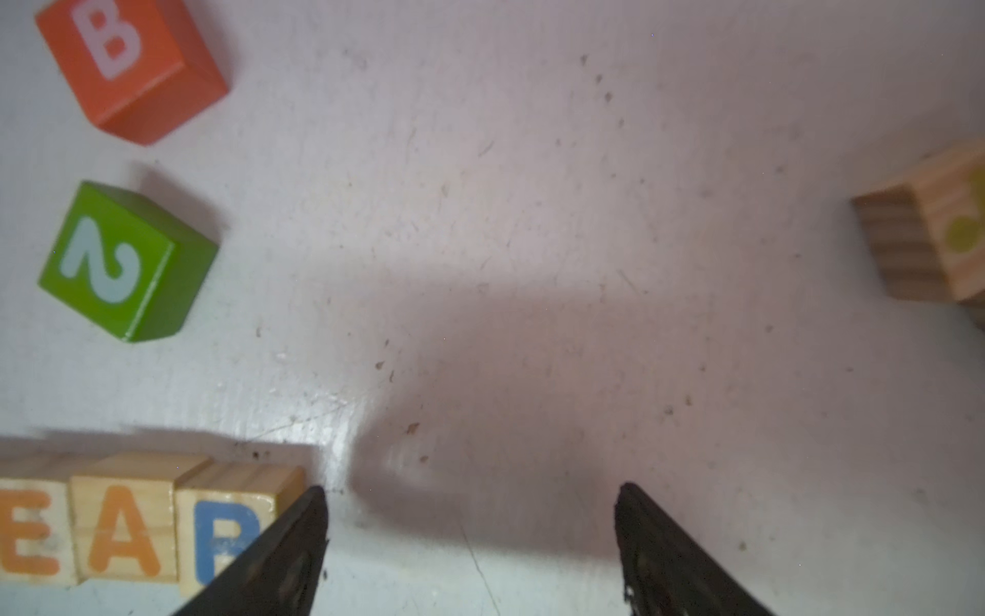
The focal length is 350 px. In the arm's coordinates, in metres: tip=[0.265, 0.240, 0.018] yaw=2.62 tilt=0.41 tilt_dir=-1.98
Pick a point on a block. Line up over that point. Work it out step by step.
Block: pixel (128, 264)
Spot straight below the gripper: (483, 481)
Gap right in the image ~ -0.093 m
Gap up in the image ~ 0.061 m
Image right, in the arm's axes = (cos(yaw), sin(yaw)) = (cos(2.62), sin(2.62)) = (-0.867, 0.498)
Image up, in the arm's axes = (-sin(yaw), cos(yaw)) = (-0.498, -0.867)
Move = gap right * image right + gap up * image up = -0.093 * (-0.867, 0.498) + 0.061 * (-0.498, -0.867) = (0.050, -0.099) m
Goal = tip + move = (0.265, 0.240) + (0.050, -0.099) = (0.315, 0.141) m
Length of the move = sqrt(0.050**2 + (-0.099)**2) = 0.111 m
Lined up already (within 0.02 m)? 0.111 >= 0.02, so no
